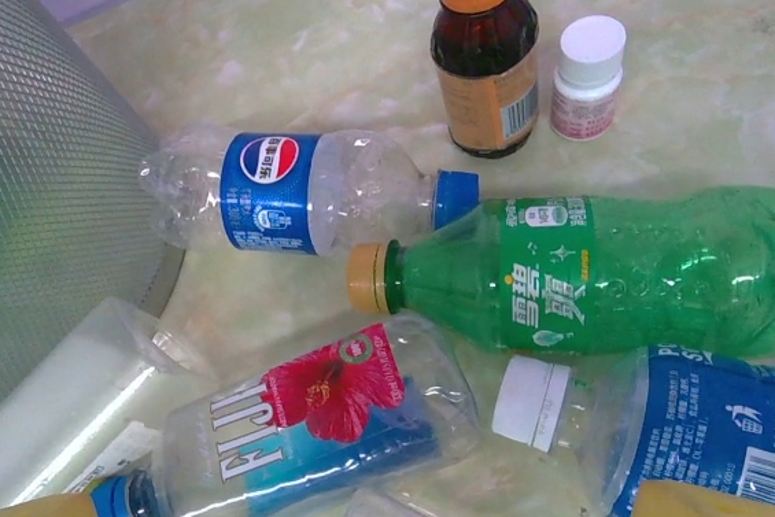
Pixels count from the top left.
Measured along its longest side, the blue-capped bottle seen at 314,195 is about 15.2 cm.
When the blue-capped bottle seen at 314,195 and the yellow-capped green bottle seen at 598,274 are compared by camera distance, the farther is the blue-capped bottle.
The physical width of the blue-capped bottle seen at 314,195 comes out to 5.2 cm.
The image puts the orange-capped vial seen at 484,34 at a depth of 20.3 cm.
